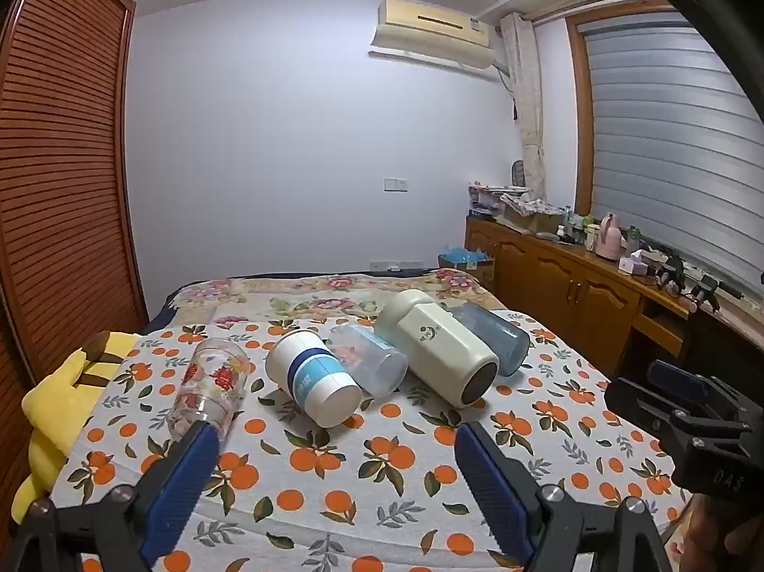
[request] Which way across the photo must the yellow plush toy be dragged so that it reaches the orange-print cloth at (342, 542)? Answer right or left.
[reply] Right
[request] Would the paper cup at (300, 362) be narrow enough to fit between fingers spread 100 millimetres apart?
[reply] Yes
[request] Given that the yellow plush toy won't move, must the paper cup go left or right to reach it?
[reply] Left
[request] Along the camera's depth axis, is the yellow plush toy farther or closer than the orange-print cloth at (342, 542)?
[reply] Farther
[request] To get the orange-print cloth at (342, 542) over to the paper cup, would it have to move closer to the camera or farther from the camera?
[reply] Farther
